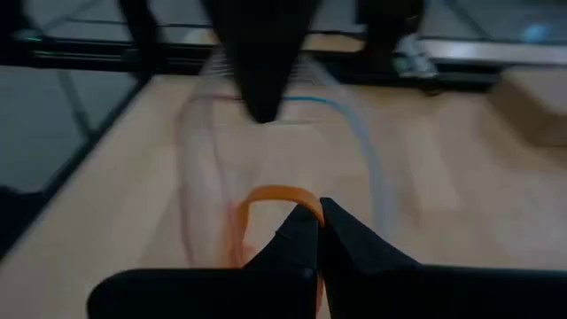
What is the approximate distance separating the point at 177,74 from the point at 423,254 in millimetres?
434

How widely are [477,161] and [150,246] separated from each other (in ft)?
1.20

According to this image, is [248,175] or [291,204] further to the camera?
[248,175]

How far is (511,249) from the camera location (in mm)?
258

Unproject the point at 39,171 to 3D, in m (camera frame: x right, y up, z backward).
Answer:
(-0.283, -0.012, -0.324)

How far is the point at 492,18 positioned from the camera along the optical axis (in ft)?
9.10

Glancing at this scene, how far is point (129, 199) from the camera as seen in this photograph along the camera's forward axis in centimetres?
29.5

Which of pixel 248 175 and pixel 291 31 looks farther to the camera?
pixel 248 175

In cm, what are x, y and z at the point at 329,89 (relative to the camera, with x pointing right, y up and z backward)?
(6.5, 10.9, -44.2)

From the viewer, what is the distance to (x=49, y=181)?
0.31 m

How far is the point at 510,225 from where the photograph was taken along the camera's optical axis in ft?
0.91

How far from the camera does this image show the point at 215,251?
257 millimetres

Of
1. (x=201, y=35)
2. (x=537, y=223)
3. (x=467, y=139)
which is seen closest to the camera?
(x=537, y=223)

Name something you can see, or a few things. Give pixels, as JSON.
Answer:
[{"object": "single orange band", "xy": [276, 195]}]

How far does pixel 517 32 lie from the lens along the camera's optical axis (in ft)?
8.34

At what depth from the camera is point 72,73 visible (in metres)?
0.48

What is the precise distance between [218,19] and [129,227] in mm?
248

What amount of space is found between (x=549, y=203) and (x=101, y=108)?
56.0 centimetres
